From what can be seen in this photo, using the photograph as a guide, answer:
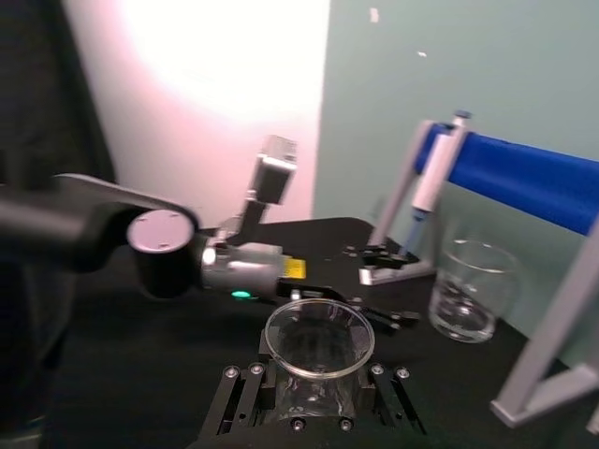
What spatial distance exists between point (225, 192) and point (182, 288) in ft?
2.375

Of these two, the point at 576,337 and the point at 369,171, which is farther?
the point at 369,171

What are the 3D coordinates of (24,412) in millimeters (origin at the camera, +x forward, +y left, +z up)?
(786, 585, -405)

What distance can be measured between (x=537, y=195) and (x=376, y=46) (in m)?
0.548

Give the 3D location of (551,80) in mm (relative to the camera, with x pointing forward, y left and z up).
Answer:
(467, -325, 184)

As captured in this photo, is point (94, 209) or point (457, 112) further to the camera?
point (457, 112)

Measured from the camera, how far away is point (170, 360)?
1.405 feet

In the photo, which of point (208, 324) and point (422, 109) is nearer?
point (208, 324)

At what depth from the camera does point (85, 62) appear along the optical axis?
32.75 inches

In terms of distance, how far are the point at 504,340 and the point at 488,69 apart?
0.398 metres

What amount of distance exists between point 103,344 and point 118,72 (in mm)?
681

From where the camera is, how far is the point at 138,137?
0.940m

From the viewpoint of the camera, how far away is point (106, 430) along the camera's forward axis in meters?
0.342

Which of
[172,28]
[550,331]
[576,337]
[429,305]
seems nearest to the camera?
[550,331]

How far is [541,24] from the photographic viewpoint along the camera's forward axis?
18.58 inches

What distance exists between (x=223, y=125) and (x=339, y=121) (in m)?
0.312

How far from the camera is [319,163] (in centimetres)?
112.1

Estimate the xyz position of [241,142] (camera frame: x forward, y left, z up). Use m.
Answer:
(1.034, 0.155, 0.230)

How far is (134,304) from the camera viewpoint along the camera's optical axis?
52.0cm

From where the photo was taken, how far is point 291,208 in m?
1.180

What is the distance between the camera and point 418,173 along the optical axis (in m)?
0.545

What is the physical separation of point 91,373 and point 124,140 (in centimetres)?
68.5

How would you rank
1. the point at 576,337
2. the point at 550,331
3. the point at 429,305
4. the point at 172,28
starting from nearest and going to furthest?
the point at 550,331 → the point at 576,337 → the point at 429,305 → the point at 172,28
